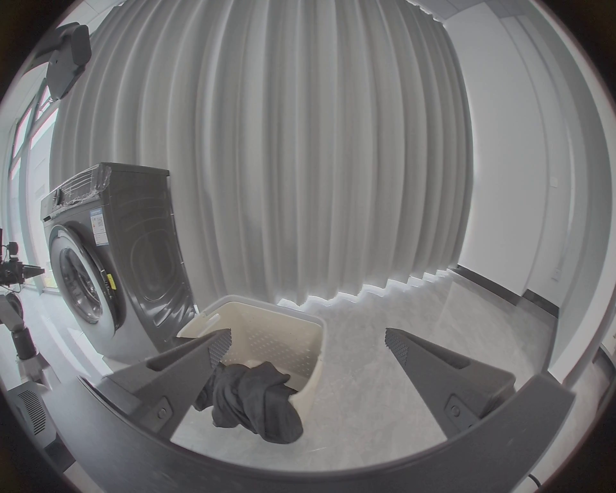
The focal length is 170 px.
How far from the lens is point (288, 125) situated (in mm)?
714

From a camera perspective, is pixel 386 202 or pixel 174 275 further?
pixel 386 202

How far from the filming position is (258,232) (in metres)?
0.830

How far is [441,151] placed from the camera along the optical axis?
912mm

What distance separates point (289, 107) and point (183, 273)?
1.001m

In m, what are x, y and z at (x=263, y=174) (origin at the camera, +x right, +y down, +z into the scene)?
(-0.207, -0.337, 0.727)

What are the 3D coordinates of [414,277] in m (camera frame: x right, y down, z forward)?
(0.900, 0.267, 1.268)

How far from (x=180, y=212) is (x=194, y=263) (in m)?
0.276

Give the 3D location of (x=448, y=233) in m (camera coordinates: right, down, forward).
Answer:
(1.254, -0.116, 1.221)

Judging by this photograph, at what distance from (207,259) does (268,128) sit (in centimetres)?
76.0

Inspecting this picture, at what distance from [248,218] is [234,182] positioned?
0.198m

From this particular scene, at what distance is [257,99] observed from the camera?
23.90 inches

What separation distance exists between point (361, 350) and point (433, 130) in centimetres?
148.7

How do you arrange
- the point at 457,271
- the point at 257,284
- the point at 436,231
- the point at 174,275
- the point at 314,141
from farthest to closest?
the point at 457,271
the point at 436,231
the point at 257,284
the point at 314,141
the point at 174,275

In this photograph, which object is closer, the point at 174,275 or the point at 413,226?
the point at 174,275

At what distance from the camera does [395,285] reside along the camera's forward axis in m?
1.243

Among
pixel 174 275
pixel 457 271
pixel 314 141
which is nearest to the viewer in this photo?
pixel 174 275

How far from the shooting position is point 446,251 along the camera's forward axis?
4.197 feet

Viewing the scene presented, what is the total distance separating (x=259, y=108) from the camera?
2.034ft

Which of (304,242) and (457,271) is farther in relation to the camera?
(457,271)

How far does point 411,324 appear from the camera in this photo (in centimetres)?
82.5

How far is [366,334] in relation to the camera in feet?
2.595

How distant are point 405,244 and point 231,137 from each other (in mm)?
1265
